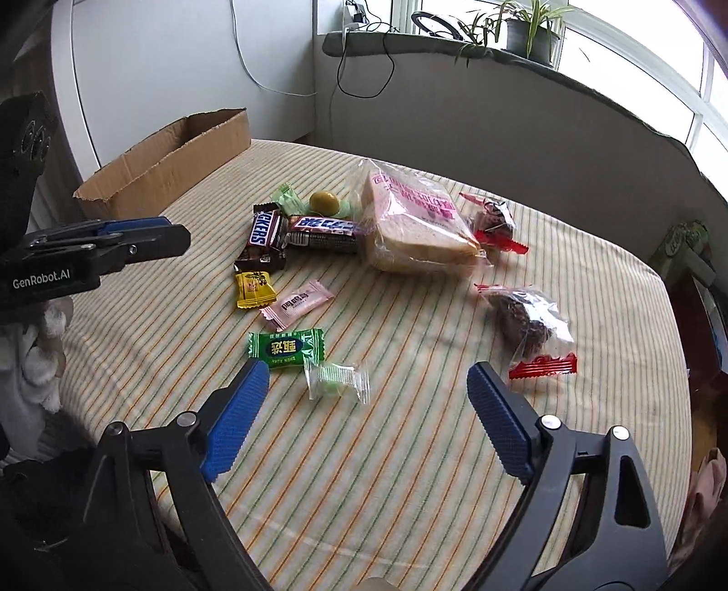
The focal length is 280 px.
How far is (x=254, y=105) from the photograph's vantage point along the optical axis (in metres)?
0.518

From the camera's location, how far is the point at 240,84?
45.0 cm

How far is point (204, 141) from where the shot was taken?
274 millimetres

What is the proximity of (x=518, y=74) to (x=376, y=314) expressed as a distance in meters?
0.628

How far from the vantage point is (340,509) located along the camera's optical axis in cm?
10.6

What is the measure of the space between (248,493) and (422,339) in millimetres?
140

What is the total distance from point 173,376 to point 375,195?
0.639 feet

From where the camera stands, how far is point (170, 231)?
0.128 meters

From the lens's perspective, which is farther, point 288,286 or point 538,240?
point 538,240

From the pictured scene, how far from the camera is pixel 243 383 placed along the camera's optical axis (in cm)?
8.7

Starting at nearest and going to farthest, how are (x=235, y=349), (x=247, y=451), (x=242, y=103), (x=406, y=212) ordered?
(x=247, y=451)
(x=235, y=349)
(x=406, y=212)
(x=242, y=103)

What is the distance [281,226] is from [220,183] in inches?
6.11

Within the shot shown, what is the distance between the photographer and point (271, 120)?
59.2 centimetres

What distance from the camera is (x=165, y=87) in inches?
11.88

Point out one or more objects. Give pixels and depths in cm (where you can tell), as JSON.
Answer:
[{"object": "Snickers", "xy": [263, 236], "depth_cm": 20.8}, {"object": "clear-wrapped pale green candy", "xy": [337, 378]}]

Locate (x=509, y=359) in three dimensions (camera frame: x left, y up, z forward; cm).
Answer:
(-9.6, -4.8, 16.5)

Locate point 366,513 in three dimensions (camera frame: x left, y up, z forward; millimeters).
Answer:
(0, -112, 105)

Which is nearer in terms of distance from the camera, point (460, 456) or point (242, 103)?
point (460, 456)
